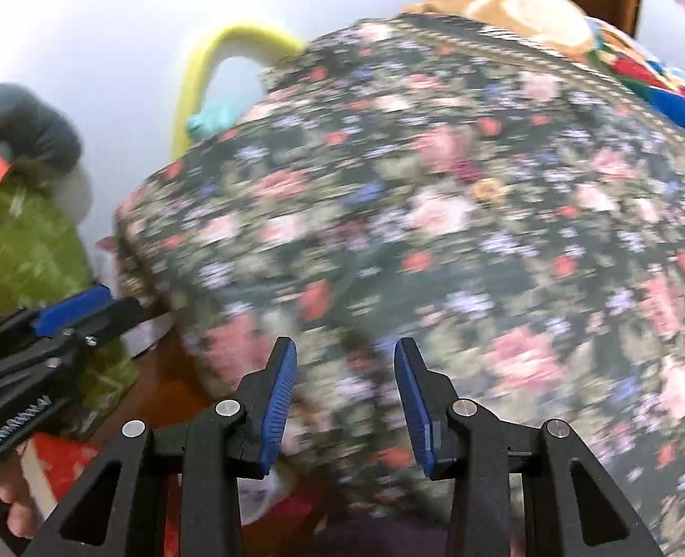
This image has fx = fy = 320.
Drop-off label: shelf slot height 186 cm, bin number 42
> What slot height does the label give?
186 cm
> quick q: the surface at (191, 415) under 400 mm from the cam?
no
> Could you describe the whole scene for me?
A dark cloth printed with pink, red and pale flowers drapes over a large surface that fills most of the view. A black gripper with blue finger pads reaches in from the bottom, and part of another similar black and blue device shows at the left with a hand near it. Behind the cloth are a pale wall, a curved yellow object and some colourful fabric at the top right.
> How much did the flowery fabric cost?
I can't tell its price from a photo.
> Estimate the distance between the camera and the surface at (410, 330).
213 mm
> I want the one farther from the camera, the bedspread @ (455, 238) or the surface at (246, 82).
the surface at (246, 82)
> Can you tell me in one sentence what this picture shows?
A black gripper with blue pads on its fingers is held open in front of a surface covered with dark floral fabric, with assorted colourful items around it.
